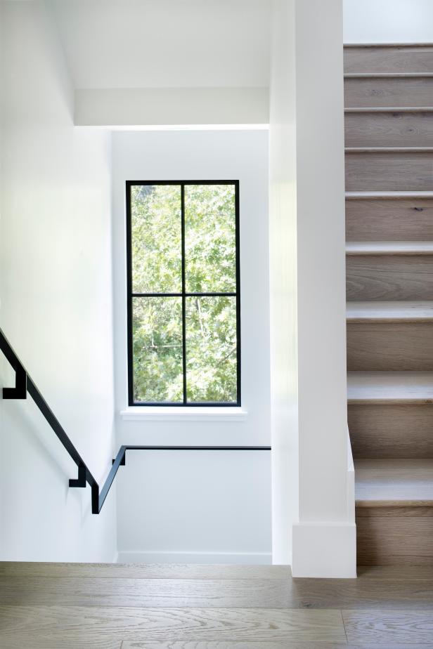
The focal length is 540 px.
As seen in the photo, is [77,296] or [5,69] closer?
[5,69]

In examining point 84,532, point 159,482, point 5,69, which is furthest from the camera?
point 159,482

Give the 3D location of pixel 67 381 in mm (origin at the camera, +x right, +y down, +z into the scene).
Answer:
(-763, 294, 2793)

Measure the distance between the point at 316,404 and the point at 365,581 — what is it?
1.45 feet

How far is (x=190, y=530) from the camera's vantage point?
4.36m

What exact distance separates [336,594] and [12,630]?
732 mm

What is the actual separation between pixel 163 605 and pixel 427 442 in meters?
0.92

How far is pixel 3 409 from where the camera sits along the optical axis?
1900 mm

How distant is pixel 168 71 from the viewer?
278cm

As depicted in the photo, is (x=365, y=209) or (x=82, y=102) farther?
(x=82, y=102)

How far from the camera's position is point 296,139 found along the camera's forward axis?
1388mm

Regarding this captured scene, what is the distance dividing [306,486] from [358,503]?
0.14m

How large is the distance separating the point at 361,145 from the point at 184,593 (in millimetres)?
2118

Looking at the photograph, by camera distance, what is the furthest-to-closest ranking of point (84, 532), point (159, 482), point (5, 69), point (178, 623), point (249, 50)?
point (159, 482)
point (84, 532)
point (249, 50)
point (5, 69)
point (178, 623)

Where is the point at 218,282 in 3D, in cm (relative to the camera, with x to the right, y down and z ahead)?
(1, -34, 442)

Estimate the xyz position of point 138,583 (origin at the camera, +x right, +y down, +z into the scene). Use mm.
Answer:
(-197, 650, 1366)

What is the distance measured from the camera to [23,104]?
7.06 feet

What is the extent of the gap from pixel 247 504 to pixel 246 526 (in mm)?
180

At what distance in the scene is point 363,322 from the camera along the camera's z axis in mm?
1842

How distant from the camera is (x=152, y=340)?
14.7ft

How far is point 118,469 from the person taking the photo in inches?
169

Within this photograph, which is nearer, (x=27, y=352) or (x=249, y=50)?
(x=27, y=352)

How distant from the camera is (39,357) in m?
2.34
